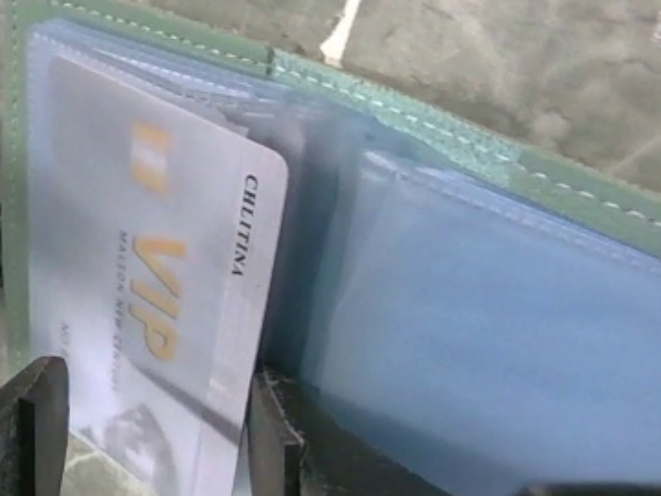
How far is the point at <423, 217> from where the picture was taken?
11.9 cm
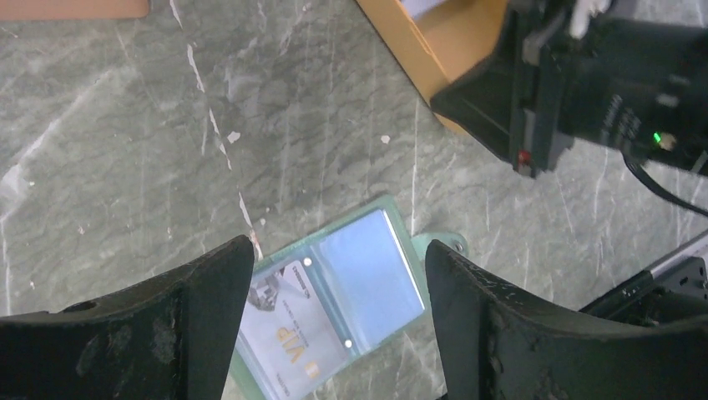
How far is the point at <561, 102> from where the picture was taken?
16.5 cm
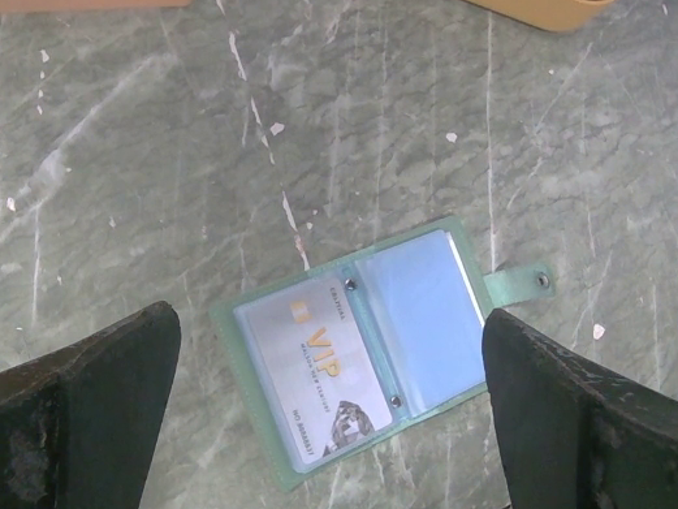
How far is the point at <212, 201> from where the picture was taken?
31.4 cm
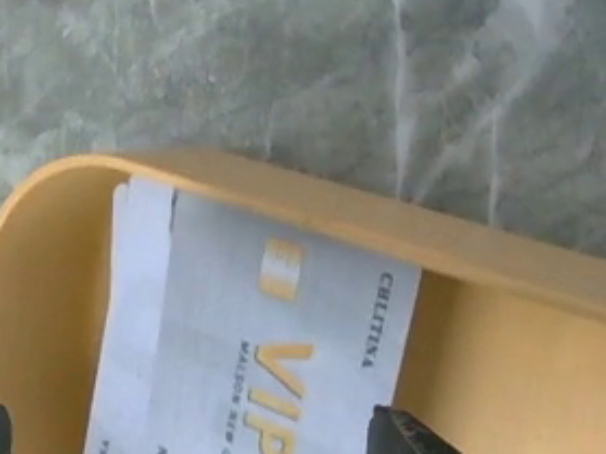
How far is the point at <470, 79> from where the picture was taken?
19.0 cm
